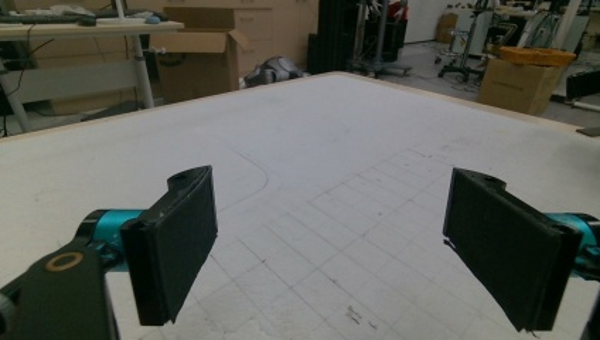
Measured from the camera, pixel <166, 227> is 0.2 feet away.
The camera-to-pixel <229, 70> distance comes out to 7.0 feet.
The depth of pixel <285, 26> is 9.5 feet.
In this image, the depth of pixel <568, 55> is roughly 7.0 feet.
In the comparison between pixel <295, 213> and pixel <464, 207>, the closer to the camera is pixel <464, 207>.
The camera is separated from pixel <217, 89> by 7.2 feet.
